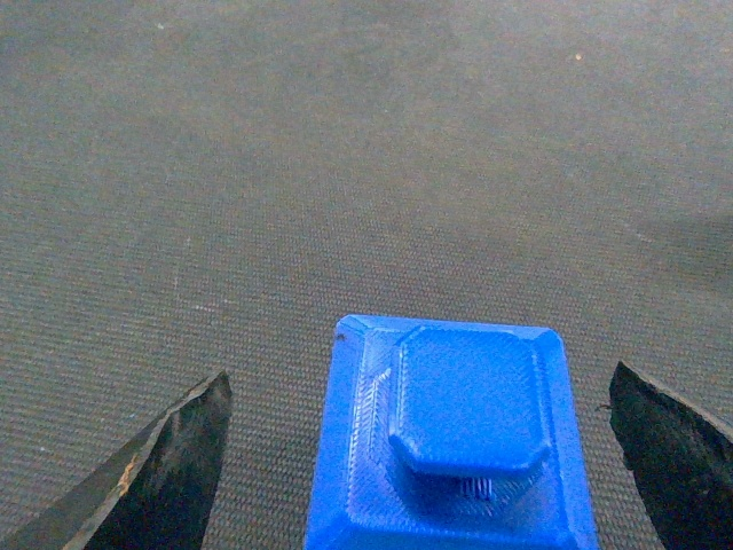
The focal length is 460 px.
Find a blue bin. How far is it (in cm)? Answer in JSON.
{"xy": [449, 449], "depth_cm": 6.3}
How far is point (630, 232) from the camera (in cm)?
20.5
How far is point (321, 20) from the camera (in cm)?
33.5
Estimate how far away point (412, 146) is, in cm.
24.2
